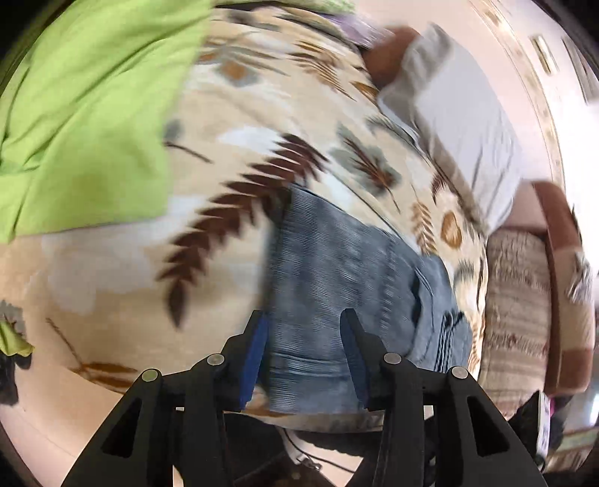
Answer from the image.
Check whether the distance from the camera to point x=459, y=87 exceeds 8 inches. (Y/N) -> Y
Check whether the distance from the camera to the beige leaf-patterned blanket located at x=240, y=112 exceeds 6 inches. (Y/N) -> Y
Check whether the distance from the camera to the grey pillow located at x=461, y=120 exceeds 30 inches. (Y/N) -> N
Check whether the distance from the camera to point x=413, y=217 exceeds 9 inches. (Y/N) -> Y
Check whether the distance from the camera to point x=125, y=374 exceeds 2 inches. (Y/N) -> Y
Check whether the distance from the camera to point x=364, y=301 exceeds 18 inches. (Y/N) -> N
